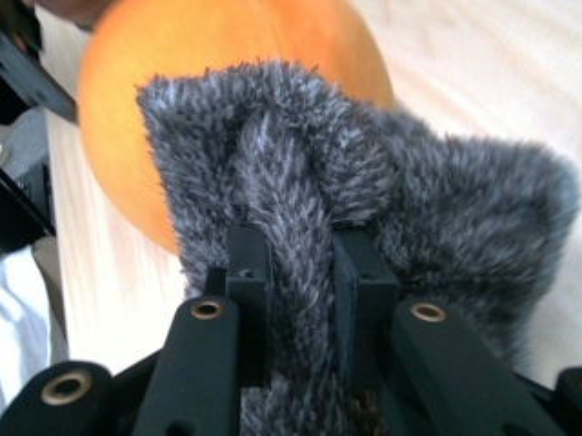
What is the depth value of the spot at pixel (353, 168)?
85 mm.

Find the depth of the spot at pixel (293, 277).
84 mm.

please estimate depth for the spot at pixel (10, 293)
307 mm.

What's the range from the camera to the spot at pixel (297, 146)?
84 mm.

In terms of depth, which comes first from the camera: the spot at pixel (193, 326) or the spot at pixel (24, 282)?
The spot at pixel (193, 326).

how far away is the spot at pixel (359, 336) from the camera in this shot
77 mm.

